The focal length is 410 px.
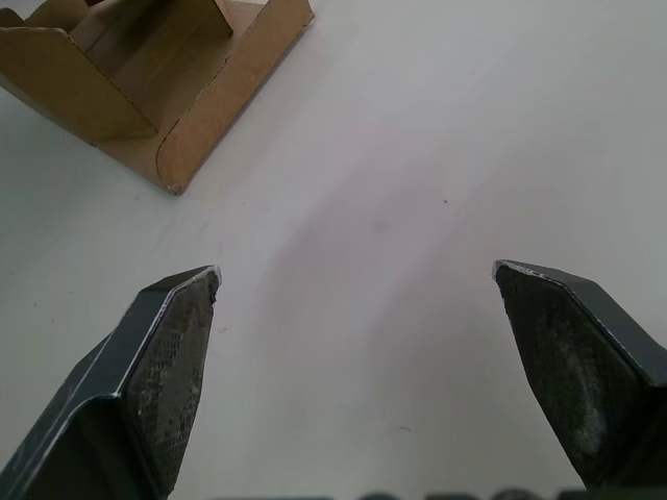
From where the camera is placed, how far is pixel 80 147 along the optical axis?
0.197m

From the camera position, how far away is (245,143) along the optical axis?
16.5cm

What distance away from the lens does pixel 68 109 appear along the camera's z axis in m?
0.161

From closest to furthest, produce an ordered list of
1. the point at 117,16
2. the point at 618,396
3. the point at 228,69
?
the point at 618,396, the point at 228,69, the point at 117,16

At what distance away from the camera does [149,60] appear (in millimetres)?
197

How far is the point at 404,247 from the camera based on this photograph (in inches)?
4.96

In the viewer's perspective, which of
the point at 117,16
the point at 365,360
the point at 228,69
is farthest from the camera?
the point at 117,16

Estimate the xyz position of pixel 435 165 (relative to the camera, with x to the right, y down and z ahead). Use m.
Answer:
(0.034, -0.027, 0.135)

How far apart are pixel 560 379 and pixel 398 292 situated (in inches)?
2.04

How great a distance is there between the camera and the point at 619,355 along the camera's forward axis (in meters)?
0.060

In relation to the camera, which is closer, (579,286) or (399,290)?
(579,286)

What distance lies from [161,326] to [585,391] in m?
0.072

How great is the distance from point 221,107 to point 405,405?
130mm

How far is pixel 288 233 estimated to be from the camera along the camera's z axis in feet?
0.467

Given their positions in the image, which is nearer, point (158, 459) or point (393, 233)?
point (158, 459)

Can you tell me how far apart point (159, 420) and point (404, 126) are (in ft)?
0.392

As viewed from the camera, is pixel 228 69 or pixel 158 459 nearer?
pixel 158 459

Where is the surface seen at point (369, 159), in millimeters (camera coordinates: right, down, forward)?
(13, -31, 145)

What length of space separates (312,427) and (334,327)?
0.028m

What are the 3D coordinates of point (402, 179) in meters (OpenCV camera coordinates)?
(0.023, -0.023, 0.137)

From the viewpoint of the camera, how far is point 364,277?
126mm

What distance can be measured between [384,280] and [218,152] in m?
0.092

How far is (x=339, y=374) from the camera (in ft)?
0.376
